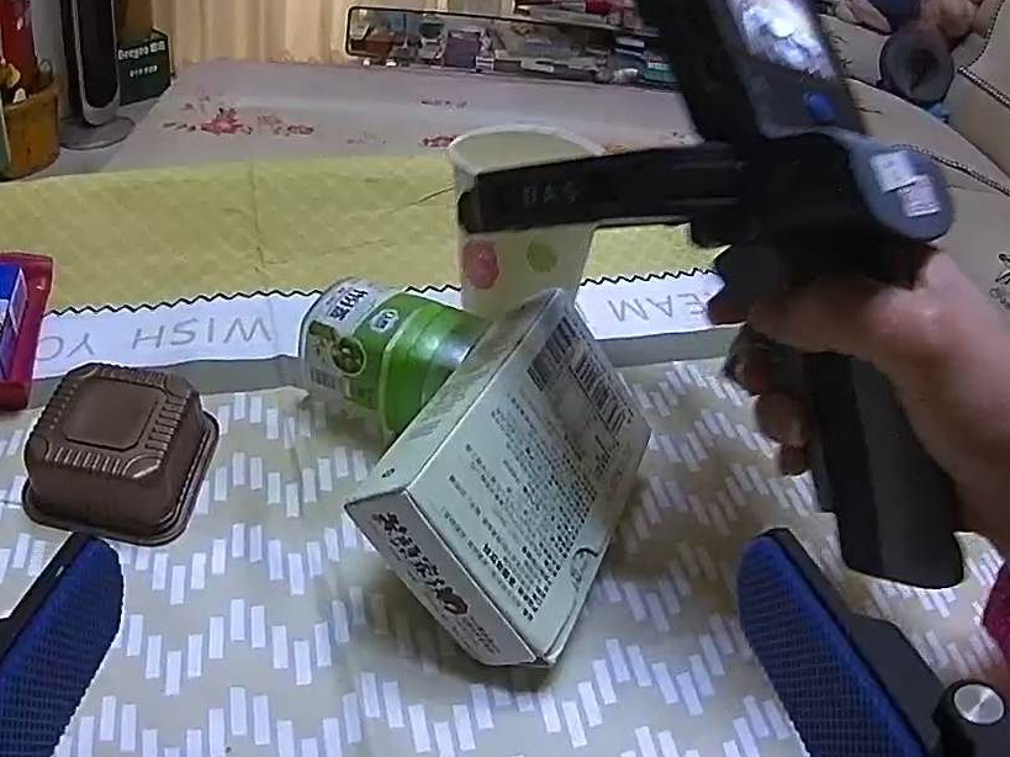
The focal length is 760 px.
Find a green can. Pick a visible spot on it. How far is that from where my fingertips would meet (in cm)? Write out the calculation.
Where the fingertips would meet: at (419, 534), depth ≈ 13.1 cm
Green can: at (381, 349), depth ≈ 28.8 cm
Ahead = object depth − fingertip depth = 28.8 − 13.1 = 15.7 cm
Right of the fingertips ≈ -1.4 cm
Down from the fingertips ≈ -3.0 cm
Straight-line distance = √(ahead² + right² + down²) = √(15.7² + (-1.4)² + (-3.0)²) = 16.0 cm
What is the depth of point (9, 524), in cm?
25.4
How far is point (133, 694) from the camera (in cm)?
20.8
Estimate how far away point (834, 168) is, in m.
0.161
